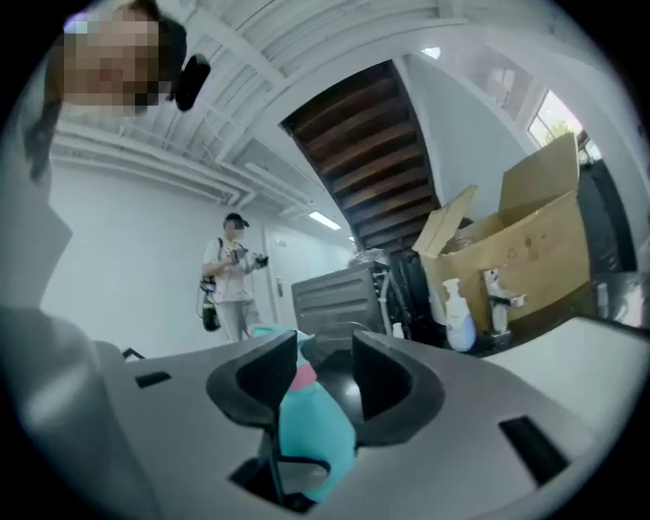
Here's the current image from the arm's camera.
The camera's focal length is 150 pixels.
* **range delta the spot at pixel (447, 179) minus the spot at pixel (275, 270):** -1.05 m
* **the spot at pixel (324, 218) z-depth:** 3.19 m
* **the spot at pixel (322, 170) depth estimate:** 1.66 m
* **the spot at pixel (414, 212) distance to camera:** 1.88 m
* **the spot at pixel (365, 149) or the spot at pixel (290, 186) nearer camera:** the spot at pixel (365, 149)
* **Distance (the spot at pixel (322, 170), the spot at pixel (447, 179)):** 1.48 m
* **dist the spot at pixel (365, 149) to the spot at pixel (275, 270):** 2.09 m
